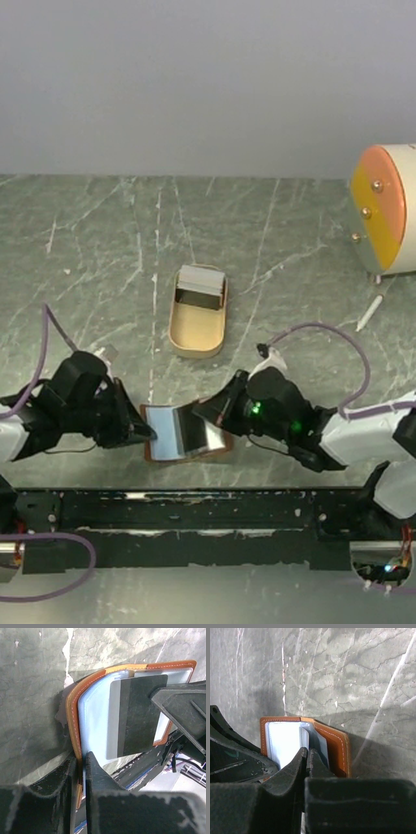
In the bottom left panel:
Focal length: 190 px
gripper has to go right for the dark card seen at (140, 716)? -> yes
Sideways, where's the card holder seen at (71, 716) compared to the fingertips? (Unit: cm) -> 0.7 cm to the left
